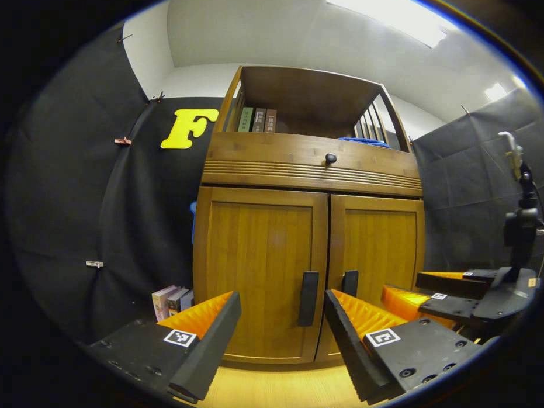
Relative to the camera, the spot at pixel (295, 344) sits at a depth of 13 inches.
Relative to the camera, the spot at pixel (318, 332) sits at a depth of 13 inches.
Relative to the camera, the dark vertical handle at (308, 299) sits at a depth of 12 inches.
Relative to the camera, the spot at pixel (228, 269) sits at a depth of 14 inches.
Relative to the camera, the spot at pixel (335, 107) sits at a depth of 29 inches.
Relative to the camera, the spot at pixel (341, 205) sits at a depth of 15 inches.
